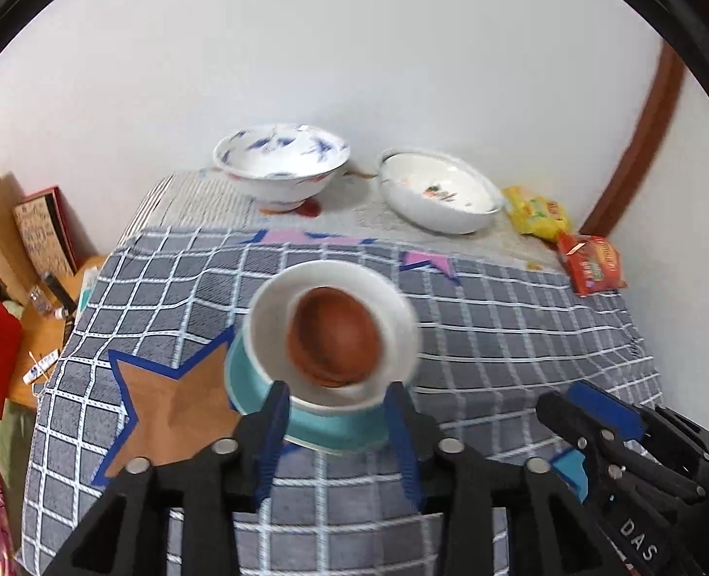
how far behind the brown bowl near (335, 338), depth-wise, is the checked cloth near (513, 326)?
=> 0.108 meters.
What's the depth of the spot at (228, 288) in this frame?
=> 0.279 meters.
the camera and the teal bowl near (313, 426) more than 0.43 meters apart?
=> No.
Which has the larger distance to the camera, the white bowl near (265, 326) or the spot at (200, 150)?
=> The spot at (200, 150).
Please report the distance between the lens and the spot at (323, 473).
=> 0.198 meters.
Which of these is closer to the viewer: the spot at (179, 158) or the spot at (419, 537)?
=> The spot at (419, 537).
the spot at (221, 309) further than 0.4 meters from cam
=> No.
